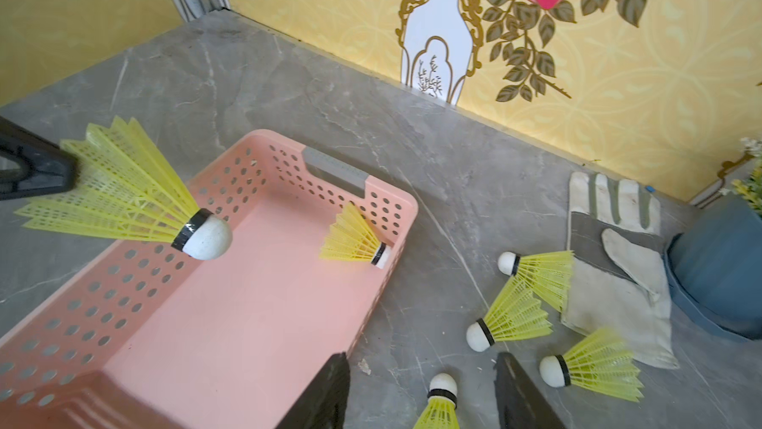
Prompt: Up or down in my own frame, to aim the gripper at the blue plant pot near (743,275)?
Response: For pointing at the blue plant pot near (743,275), the required vertical shift in the gripper's own frame is down.

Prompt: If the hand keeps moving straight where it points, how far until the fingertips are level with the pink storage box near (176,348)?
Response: To be level with the pink storage box near (176,348), the gripper must still advance 4.9 inches.

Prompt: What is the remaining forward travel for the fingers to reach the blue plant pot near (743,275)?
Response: To be level with the blue plant pot near (743,275), the gripper must still advance 7.0 inches.

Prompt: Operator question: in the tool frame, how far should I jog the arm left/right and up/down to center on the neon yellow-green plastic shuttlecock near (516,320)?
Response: Aligning the claw with the neon yellow-green plastic shuttlecock near (516,320) in the gripper's own frame takes 3.8 inches right and 5.4 inches down.

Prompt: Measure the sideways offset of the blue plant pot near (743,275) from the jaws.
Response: I need to move sideways to line up with the blue plant pot near (743,275), and the move is 13.4 inches right.

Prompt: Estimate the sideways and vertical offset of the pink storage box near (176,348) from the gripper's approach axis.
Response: The alignment correction needed for the pink storage box near (176,348) in the gripper's own frame is 9.1 inches left and 5.9 inches down.

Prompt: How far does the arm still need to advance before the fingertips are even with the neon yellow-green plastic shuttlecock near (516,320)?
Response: Along where the gripper points, the separation between its tips and the neon yellow-green plastic shuttlecock near (516,320) is 5.8 inches.

